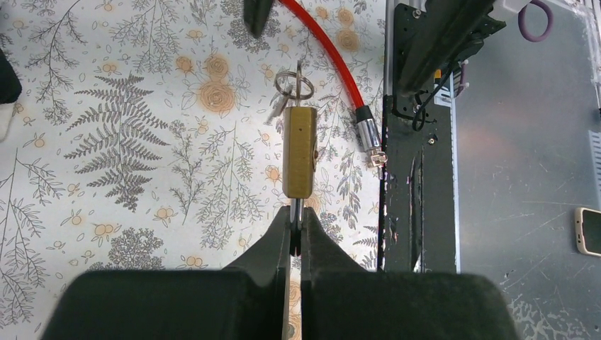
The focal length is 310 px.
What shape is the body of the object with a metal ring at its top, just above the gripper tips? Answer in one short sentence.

It is a long rectangle with rounded corners.

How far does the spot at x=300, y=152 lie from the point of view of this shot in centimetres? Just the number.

10.5

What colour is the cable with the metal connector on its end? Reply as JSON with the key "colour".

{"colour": "red"}

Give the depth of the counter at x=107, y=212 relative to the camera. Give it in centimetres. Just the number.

31.4

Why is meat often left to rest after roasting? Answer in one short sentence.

Resting helps the meat keep more of its juices when it is cut.

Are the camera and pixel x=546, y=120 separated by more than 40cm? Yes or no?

yes

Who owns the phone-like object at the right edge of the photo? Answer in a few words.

Can't tell from the photo.

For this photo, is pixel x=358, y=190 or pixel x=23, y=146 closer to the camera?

pixel x=23, y=146

